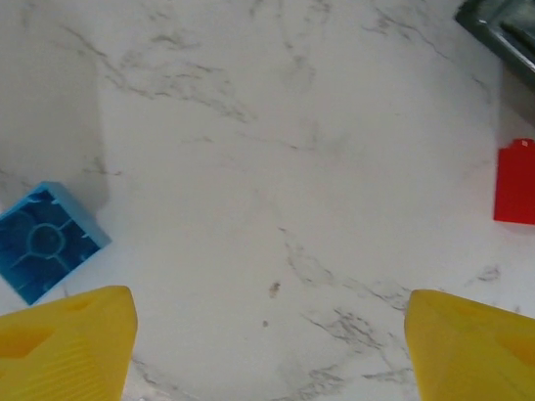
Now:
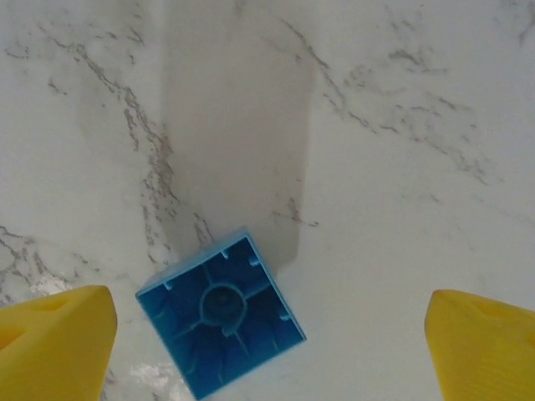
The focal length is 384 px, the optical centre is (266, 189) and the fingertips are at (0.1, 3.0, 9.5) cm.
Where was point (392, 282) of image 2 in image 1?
[187, 204]
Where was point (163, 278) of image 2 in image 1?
out of view
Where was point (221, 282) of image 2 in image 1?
[41, 223]
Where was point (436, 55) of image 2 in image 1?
[189, 34]
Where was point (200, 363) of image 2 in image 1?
[34, 282]
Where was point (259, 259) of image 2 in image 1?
[60, 201]
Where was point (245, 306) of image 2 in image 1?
[61, 237]
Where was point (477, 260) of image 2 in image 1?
[249, 178]
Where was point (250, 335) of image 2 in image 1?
[71, 256]
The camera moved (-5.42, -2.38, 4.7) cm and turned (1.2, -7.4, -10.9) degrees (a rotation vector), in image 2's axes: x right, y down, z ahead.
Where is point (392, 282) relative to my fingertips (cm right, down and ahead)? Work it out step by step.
Match in image 1: (187, 204)
Lens distortion: small
Corrected for the turn = (187, 204) rotated by (-1.2, 7.4, 10.9) degrees = (235, 201)
Parallax in x = 235 - 392 = -157 px
Pixels from centre = 235 - 266 = -31 px
Depth = (focal length * move right - pixels from centre * move ahead) / parallax = (384 * (-5.42) - (-31) * 4.7) / (-157) = (-2081.28 - (-145.7)) / (-157) = -1935.58 / (-157) = 12.3 cm
Right of the camera = (x - centre x) * depth / focal length = (392 - 266) * 12.3 / 384 = 4.0 cm
Down from the camera = (y - centre y) * depth / focal length = (282 - 189) * 12.3 / 384 = 3.0 cm
Offset = (right, down, depth) - fingertips = (4.0, 3.0, 12.3) - (0.1, 3.0, 9.5) = (3.9, 0.0, 2.8) cm
Is that point where the fingertips would close? no
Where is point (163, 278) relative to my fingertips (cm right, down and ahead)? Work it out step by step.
Match in image 1: out of view, so can't triangulate
Depth by eye ~ 9.5 cm
Right of the camera = (x - centre x) * depth / focal length = (163 - 266) * 9.5 / 384 = -2.5 cm
Down from the camera = (y - centre y) * depth / focal length = (278 - 189) * 9.5 / 384 = 2.2 cm
Offset = (right, down, depth) - fingertips = (-2.5, 2.2, 9.5) - (0.1, 3.0, 9.5) = (-2.6, -0.8, 0.0) cm
Is that point where the fingertips would close? maybe
